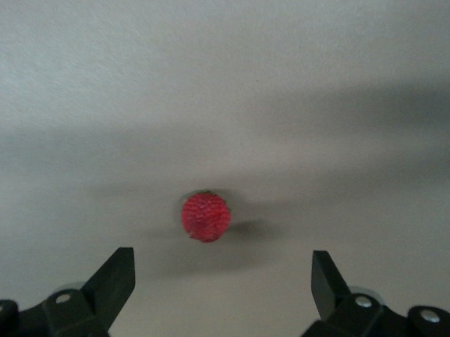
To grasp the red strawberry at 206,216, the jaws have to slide left.
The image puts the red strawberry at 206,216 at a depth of 18.2 cm.
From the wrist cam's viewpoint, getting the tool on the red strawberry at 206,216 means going up.
